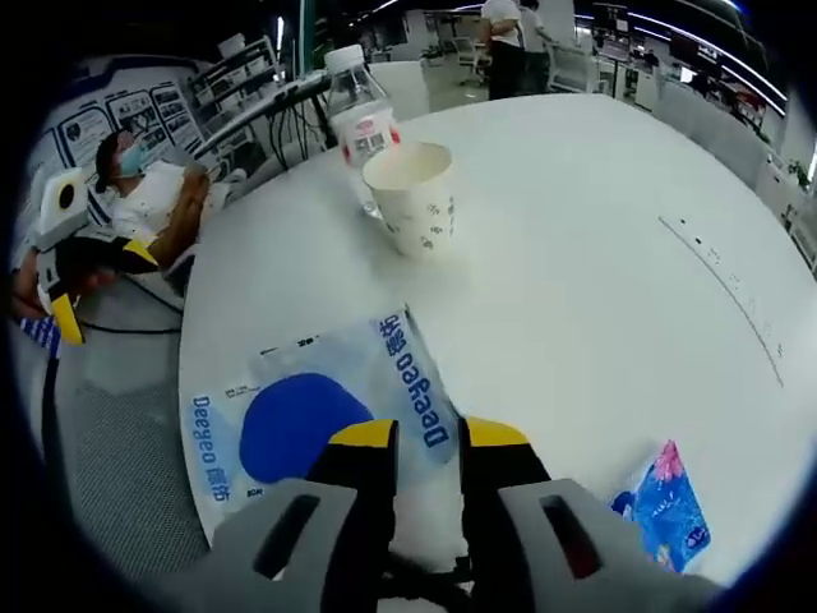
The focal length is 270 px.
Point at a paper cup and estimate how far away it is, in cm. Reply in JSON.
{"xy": [406, 178], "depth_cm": 16.9}
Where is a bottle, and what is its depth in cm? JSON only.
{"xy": [361, 115], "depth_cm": 17.8}
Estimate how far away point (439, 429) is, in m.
0.13
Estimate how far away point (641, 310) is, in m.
0.16
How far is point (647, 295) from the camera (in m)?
0.17
